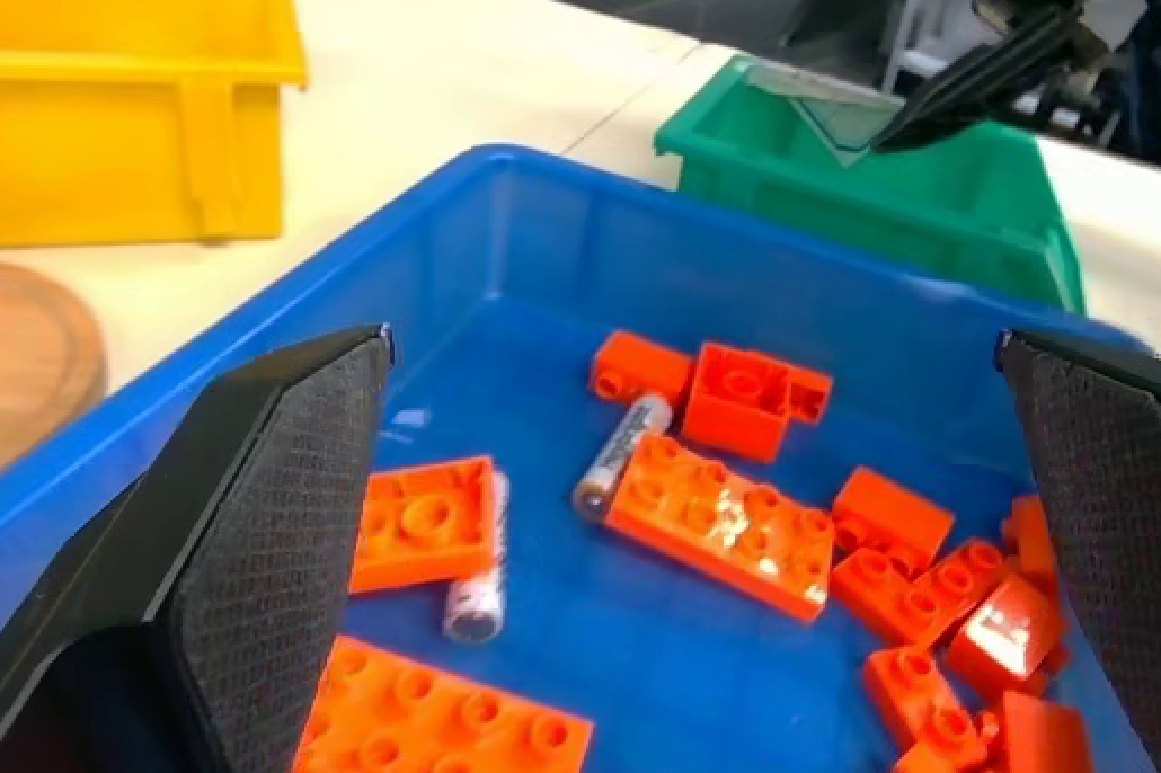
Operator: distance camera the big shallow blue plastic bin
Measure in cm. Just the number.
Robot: 30.0
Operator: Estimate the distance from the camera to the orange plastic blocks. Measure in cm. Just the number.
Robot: 23.7
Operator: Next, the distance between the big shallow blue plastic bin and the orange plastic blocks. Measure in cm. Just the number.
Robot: 13.1
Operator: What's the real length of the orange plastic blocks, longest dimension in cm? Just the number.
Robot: 5.9
